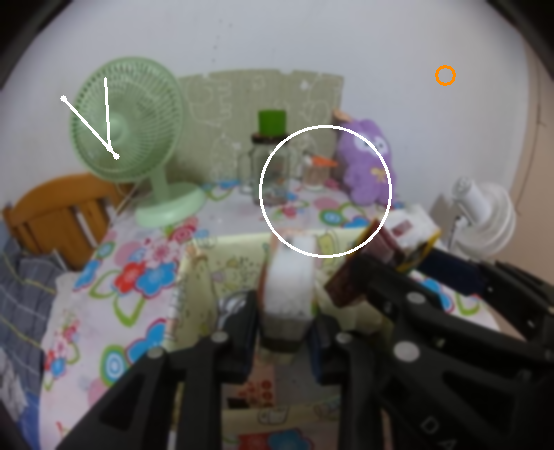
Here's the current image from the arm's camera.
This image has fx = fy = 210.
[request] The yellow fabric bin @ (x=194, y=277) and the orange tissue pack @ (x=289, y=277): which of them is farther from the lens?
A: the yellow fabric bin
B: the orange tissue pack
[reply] A
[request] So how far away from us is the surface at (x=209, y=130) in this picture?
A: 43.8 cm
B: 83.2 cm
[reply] A
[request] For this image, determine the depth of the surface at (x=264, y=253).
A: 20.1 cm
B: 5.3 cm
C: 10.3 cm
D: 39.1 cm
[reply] A
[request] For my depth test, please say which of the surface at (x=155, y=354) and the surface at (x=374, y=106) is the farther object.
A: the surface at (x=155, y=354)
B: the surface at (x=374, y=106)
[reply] B
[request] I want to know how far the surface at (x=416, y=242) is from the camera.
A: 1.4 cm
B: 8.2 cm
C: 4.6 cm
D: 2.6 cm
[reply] B
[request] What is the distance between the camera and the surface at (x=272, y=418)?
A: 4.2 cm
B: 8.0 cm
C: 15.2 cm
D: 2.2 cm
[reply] B
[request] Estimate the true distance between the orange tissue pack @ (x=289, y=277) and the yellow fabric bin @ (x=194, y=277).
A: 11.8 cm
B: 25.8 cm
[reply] A
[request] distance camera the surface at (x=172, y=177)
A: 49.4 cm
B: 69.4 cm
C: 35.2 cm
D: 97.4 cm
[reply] A
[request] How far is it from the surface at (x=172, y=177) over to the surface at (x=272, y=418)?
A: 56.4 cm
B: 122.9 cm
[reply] A
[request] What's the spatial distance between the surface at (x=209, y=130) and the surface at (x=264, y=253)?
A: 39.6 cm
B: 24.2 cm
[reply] A
